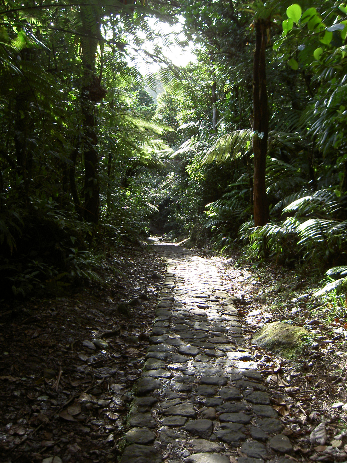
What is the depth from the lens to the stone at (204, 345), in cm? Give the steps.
Edges: (190, 344), (214, 346)
Physical size across the line of sight ≈ 23.0 cm
Size in the image = √((214 - 190)² + (346 - 344)²) = 24 px
Focal length ≈ 450 px
Depth = focal length × physical size / size in the image = 450 × 23.0 / 24 = 431.2 cm
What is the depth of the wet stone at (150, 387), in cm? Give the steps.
Edges: (135, 393), (160, 382)
Physical size across the line of sight ≈ 21.5 cm
Size in the image = √((160 - 135)² + (393 - 382)²) = 27 px
Depth = focal length × physical size / size in the image = 450 × 21.5 / 27 = 358.3 cm
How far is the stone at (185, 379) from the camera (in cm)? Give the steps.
Edges: (174, 378), (194, 379)
Physical size across the line of sight ≈ 16.3 cm
Size in the image = √((194 - 174)² + (379 - 378)²) = 20 px
Depth = focal length × physical size / size in the image = 450 × 16.3 / 20 = 366.8 cm
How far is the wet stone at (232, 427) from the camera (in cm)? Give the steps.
Edges: (220, 425), (246, 429)
Physical size across the line of sight ≈ 16.9 cm
Size in the image = √((246 - 220)² + (429 - 425)²) = 26 px
Depth = focal length × physical size / size in the image = 450 × 16.9 / 26 = 292.5 cm
